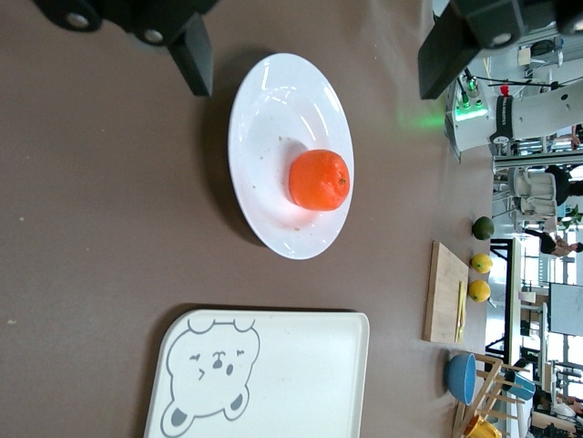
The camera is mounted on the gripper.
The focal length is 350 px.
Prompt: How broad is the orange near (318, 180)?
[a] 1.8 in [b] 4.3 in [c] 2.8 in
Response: c

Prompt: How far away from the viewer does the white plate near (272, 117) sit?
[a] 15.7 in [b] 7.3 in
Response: a

